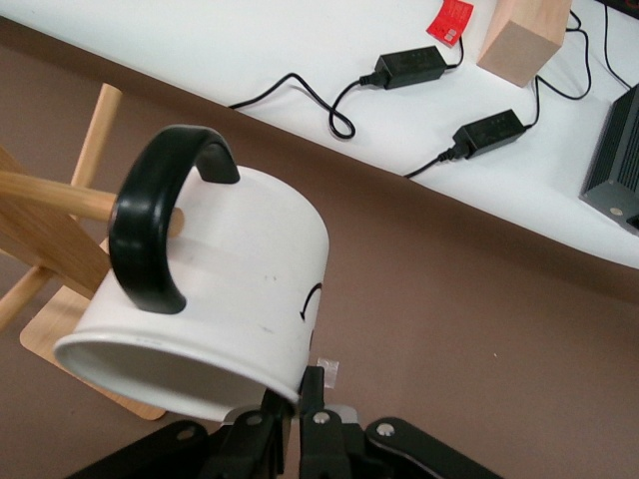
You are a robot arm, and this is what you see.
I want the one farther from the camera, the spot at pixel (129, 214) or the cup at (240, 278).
the cup at (240, 278)
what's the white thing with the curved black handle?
it's a white mug.
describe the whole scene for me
a black gripper has hold of a white mug with a black handle, with a wooden rack with pegs just behind it over a brown surface. beyond that is a white surface with black power adapters and cables, a wooden block, a red tag and a dark grey device at the edge.
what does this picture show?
a black gripper is holding a white mug by its rim, near a wooden rack and a white surface with cables on it.
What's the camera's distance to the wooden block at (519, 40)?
about 24.1 inches
